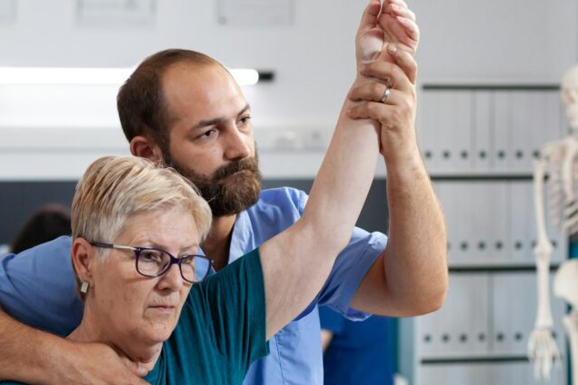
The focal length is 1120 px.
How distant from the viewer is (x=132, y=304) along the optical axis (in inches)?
52.7

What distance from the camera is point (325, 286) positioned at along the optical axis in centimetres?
166

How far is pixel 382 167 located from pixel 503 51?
73 cm

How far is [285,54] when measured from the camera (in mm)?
4569

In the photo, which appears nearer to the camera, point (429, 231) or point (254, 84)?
point (429, 231)

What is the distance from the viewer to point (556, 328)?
4591mm

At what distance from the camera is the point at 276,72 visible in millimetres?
4561

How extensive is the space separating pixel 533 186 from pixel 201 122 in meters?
3.10

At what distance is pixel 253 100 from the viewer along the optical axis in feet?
14.9

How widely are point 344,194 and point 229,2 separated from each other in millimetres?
3184

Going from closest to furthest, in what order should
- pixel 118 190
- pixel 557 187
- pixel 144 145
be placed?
pixel 118 190, pixel 144 145, pixel 557 187

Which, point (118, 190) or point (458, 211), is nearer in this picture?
point (118, 190)

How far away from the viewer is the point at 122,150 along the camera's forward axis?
4459mm

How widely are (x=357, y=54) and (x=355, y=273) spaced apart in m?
0.33

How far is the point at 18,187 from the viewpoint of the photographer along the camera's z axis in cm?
440

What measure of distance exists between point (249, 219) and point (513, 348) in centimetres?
300

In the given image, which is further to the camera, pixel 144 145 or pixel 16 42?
pixel 16 42

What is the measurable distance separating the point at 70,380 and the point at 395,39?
0.59 metres

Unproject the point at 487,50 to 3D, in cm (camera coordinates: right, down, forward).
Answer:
(83, -60, 470)

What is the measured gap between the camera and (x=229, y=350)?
1426 mm

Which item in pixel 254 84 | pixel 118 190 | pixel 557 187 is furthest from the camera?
pixel 254 84

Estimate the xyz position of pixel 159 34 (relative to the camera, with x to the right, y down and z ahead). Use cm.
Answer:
(-52, -63, 446)

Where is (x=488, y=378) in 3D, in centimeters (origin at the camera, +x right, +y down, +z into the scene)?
(80, 74, 452)
